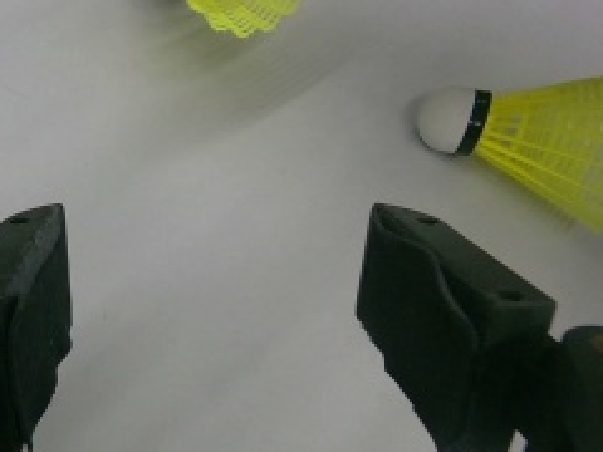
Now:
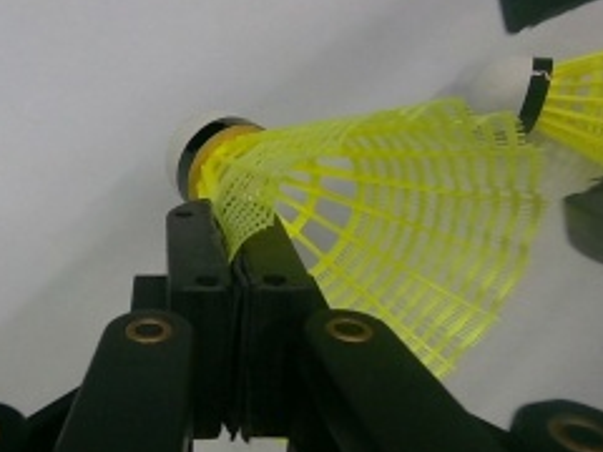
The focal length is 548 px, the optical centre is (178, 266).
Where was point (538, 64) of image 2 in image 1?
[480, 96]
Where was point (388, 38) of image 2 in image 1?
[350, 67]
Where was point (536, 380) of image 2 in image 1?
hidden
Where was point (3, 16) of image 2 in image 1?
out of view
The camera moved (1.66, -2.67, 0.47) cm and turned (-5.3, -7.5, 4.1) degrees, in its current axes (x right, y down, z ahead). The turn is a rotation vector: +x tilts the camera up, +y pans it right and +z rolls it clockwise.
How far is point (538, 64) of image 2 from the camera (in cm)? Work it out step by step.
Same point in image 1: (480, 96)
Lens distortion: small
Without the rotation = (480, 96) rotated by (5.3, 7.5, -4.1) degrees = (579, -6)
Parallax in y = -6 − 64 = -70 px
Pixels from centre = -6 − 266 = -272 px
Depth = (focal length × move down − pixels from centre × move ahead) / parallax = (548 × (-2.67) − (-272) × 0.47) / (-70) = (-1463.16 − (-127.84)) / (-70) = -1335.32 / (-70) = 19.1 cm
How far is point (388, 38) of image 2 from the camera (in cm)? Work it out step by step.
Same point in image 1: (350, 67)
Lens distortion: small
Without the rotation = (350, 67) rotated by (5.3, 7.5, -4.1) degrees = (424, -21)
Parallax in y = -21 − 38 = -59 px
Pixels from centre = -21 − 266 = -287 px
Depth = (focal length × move down − pixels from centre × move ahead) / parallax = (548 × (-2.67) − (-287) × 0.47) / (-59) = (-1463.16 − (-134.89)) / (-59) = -1328.27 / (-59) = 22.5 cm
